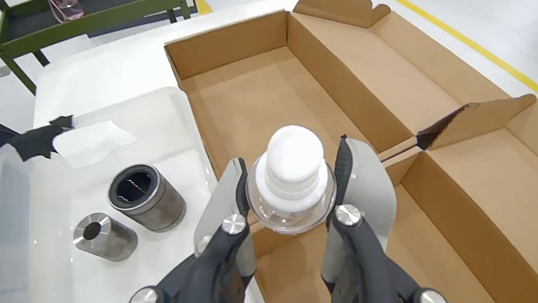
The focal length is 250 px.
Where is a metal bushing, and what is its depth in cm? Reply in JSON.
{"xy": [99, 234], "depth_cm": 23.1}
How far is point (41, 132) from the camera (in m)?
0.23
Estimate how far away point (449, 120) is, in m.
0.26
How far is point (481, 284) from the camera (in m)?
0.25
